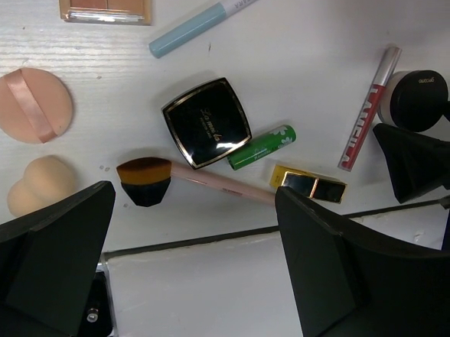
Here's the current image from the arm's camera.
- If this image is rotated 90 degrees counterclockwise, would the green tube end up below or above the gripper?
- Above
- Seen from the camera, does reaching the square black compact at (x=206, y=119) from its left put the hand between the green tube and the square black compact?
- No
